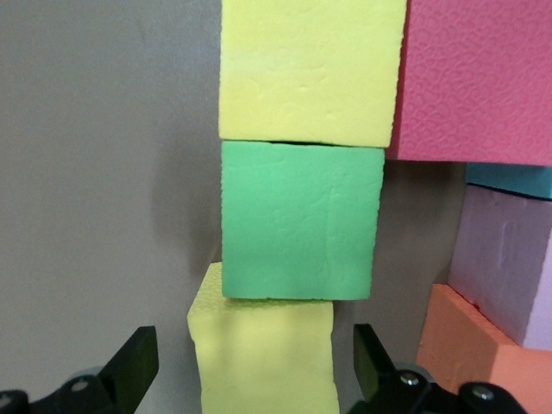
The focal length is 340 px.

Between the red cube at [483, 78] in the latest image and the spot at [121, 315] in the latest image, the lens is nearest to the red cube at [483, 78] in the latest image.
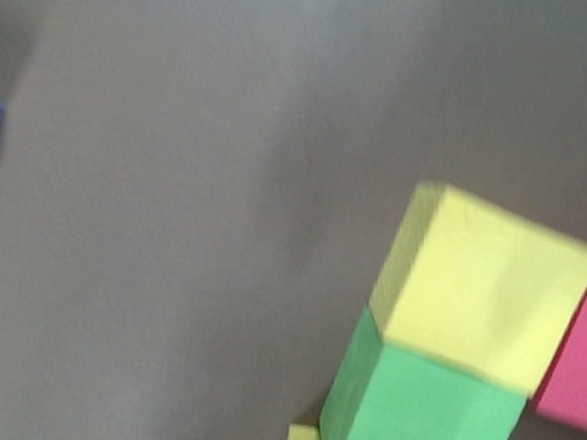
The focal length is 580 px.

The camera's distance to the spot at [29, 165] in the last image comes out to 26.9 centimeters.
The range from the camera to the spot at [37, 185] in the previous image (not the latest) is 18.2 centimeters.
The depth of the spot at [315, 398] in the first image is 13.6 centimeters.
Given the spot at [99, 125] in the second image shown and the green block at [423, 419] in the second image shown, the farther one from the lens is the spot at [99, 125] in the second image shown.
